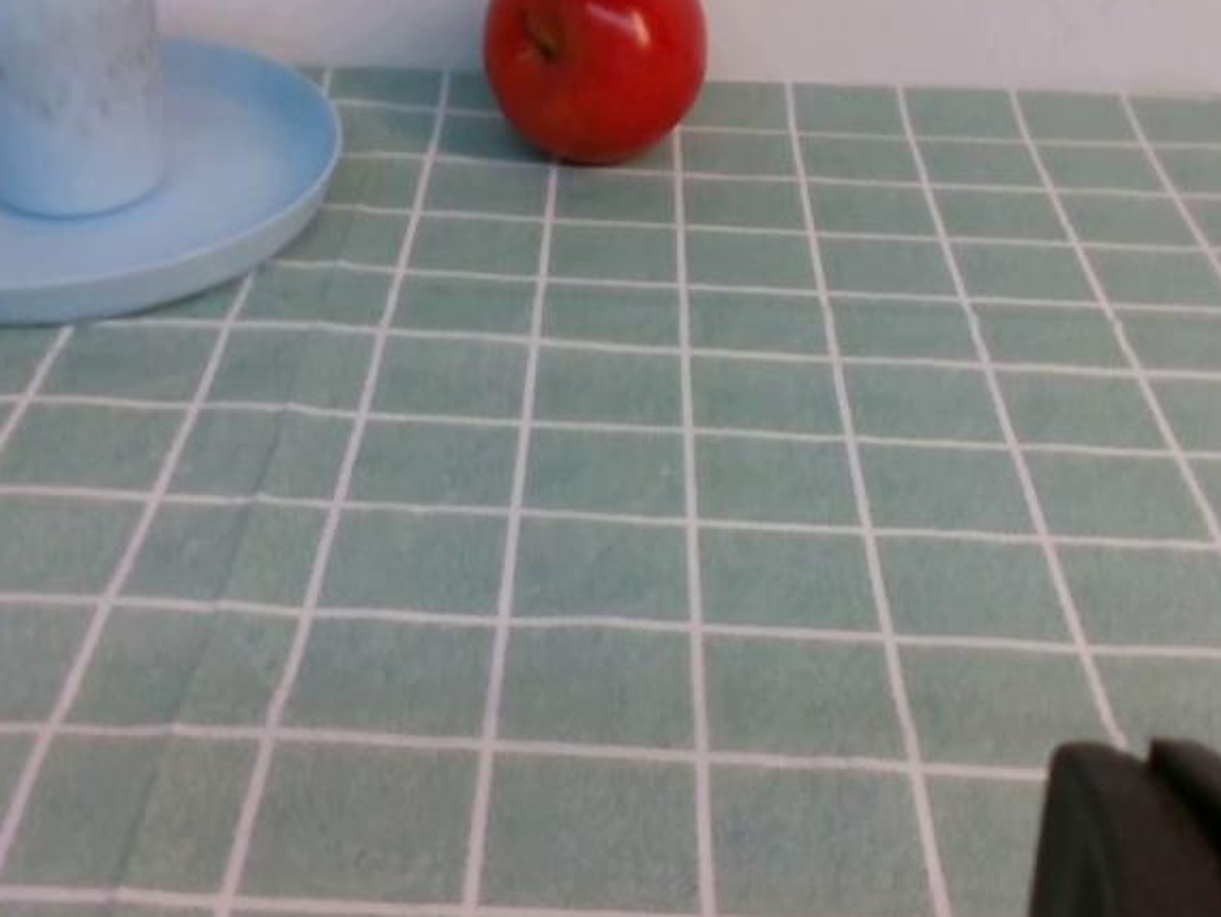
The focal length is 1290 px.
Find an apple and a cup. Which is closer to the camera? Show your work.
Apple: at (594, 33), depth ≈ 42.5 cm
Cup: at (48, 26), depth ≈ 38.0 cm
Depths: 38.0 < 42.5
Answer: cup
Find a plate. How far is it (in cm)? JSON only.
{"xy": [251, 127], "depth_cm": 46.4}
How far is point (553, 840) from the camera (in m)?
0.27
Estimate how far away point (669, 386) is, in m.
0.38
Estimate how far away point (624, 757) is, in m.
0.28
